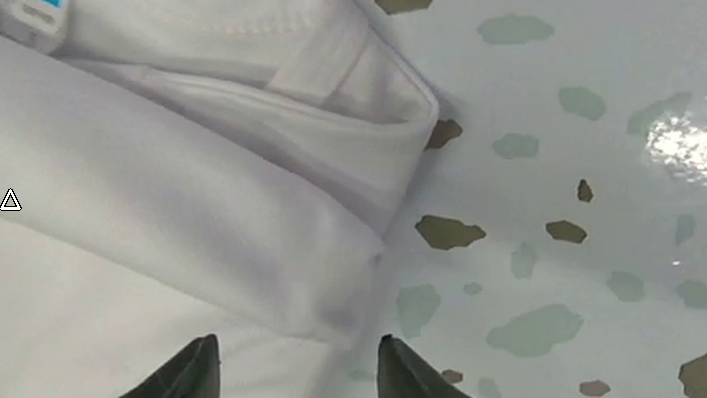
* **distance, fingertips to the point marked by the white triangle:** 3.5 inches
